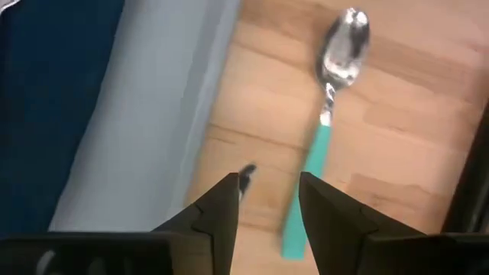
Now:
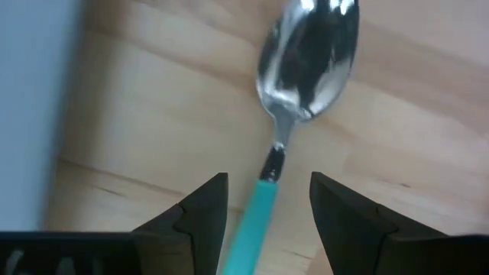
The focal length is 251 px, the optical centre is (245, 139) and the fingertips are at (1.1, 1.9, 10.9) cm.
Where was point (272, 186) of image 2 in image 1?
[327, 129]
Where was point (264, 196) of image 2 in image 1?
[324, 135]
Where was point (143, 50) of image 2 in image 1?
[249, 50]
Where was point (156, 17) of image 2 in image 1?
[257, 31]
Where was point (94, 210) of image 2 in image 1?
[213, 155]
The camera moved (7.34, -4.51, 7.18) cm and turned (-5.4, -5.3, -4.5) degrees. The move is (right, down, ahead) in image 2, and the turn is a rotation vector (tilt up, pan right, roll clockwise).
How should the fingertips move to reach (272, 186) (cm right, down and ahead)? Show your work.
Match in image 1: (327, 129)
Lens distortion: small
With the camera's turn undone = (327, 129) rotated by (5.4, 5.3, 4.5) degrees = (356, 112)
Shift in x = 356 - 272 = 84 px
Pixels from centre = 356 - 245 = 111 px
Depth = (focal length · move right - pixels from centre · move ahead) / shift = (251 · 7.34 - 111 · 7.18) / 84 = (1842.34 - 796.98) / 84 = 1045.36 / 84 = 12.4 cm
Right of the camera = (x - centre x) · depth / focal length = (272 - 245) · 12.4 / 251 = 1.3 cm
Down from the camera = (y - centre y) · depth / focal length = (186 - 139) · 12.4 / 251 = 2.3 cm
From the fingertips = (right, down, depth) - fingertips = (1.3, 2.3, 12.4) - (1.1, 1.9, 10.9) = (0.2, 0.4, 1.5) cm
Would the fingertips close on that exact spot? maybe
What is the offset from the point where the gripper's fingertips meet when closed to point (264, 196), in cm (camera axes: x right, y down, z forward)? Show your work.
Match in image 1: (324, 135)
Lens distortion: small
With the camera's turn undone = (324, 135) rotated by (5.4, 5.3, 4.5) degrees = (352, 118)
Shift in x = 352 - 264 = 88 px
Pixels from centre = 352 - 245 = 107 px
Depth = (focal length · move right - pixels from centre · move ahead) / shift = (251 · 7.34 - 107 · 7.18) / 88 = (1842.34 - 768.26) / 88 = 1074.08 / 88 = 12.2 cm
Right of the camera = (x - centre x) · depth / focal length = (264 - 245) · 12.2 / 251 = 0.9 cm
Down from the camera = (y - centre y) · depth / focal length = (196 - 139) · 12.2 / 251 = 2.8 cm
From the fingertips = (right, down, depth) - fingertips = (0.9, 2.8, 12.2) - (1.1, 1.9, 10.9) = (-0.2, 0.9, 1.3) cm
Would the fingertips close on that exact spot? maybe
